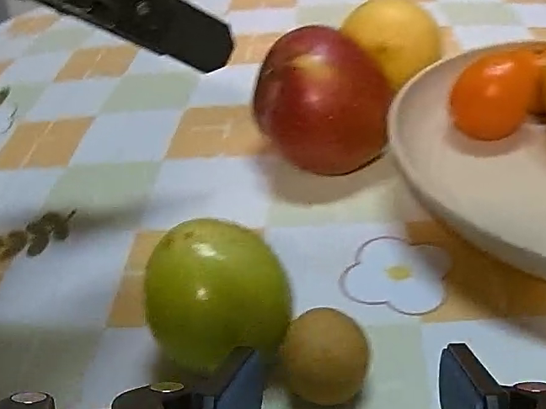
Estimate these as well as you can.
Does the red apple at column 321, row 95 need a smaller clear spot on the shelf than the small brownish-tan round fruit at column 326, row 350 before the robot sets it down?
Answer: No
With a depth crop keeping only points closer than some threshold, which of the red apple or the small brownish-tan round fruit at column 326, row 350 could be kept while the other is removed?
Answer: The small brownish-tan round fruit
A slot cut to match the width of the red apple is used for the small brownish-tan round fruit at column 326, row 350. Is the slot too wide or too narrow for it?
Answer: Too wide
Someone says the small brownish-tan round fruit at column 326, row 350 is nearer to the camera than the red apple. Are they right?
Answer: Yes
